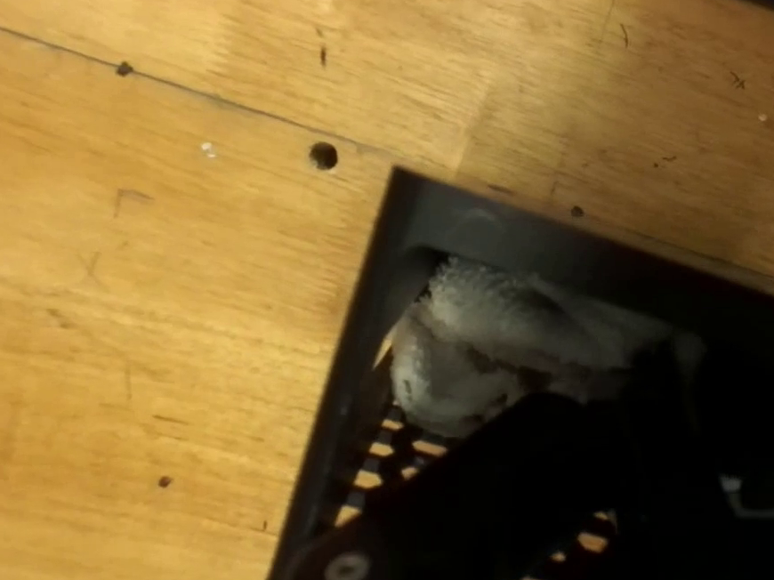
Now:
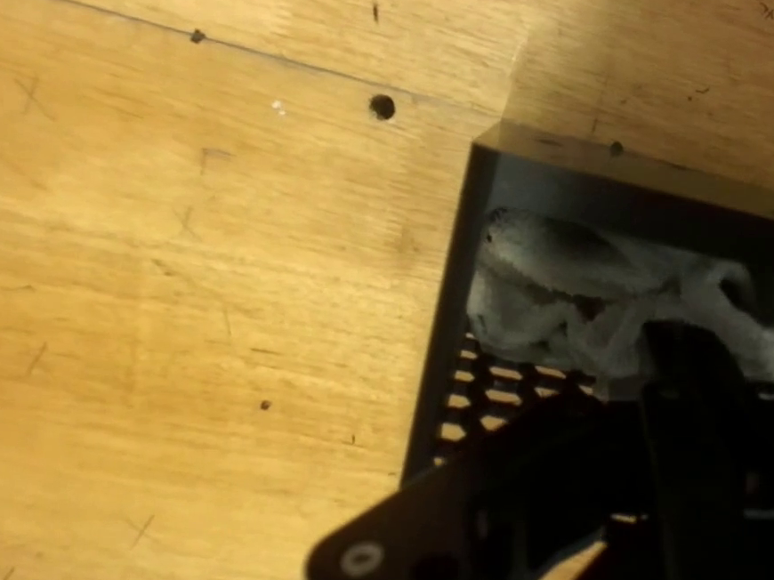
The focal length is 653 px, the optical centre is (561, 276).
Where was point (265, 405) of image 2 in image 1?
[164, 481]
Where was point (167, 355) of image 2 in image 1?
[55, 420]
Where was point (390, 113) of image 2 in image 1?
[332, 163]
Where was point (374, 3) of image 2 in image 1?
[322, 46]
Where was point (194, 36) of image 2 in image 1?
[120, 69]
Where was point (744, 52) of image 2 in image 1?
[713, 121]
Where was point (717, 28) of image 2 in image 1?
[686, 94]
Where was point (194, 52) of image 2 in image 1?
[119, 85]
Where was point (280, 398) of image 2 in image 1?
[183, 475]
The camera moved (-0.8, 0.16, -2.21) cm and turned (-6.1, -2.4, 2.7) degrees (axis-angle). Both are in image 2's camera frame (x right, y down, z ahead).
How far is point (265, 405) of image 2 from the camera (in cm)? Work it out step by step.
Same point in image 1: (164, 481)
Lens distortion: small
Corrected for the turn = (164, 481) rotated by (6.1, 2.4, -2.7) degrees = (219, 420)
Shift in x = 219 − 265 = -46 px
Pixels from centre = 219 − 561 = -342 px
Depth = (focal length × move right − pixels from centre × move ahead) ÷ shift = (653 × (-0.8) − (-342) × (-2.21)) ÷ (-46) = (-522.4 − 755.82) ÷ (-46) = -1278.22 ÷ (-46) = 27.8 cm
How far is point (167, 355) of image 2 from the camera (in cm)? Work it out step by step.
Same point in image 1: (55, 420)
Lens distortion: small
Corrected for the turn = (55, 420) rotated by (6.1, 2.4, -2.7) degrees = (112, 367)
Shift in x = 112 − 167 = -55 px
Pixels from centre = 112 − 561 = -449 px
Depth = (focal length × move right − pixels from centre × move ahead) ÷ shift = (653 × (-0.8) − (-449) × (-2.21)) ÷ (-55) = (-522.4 − 992.29) ÷ (-55) = -1514.69 ÷ (-55) = 27.5 cm
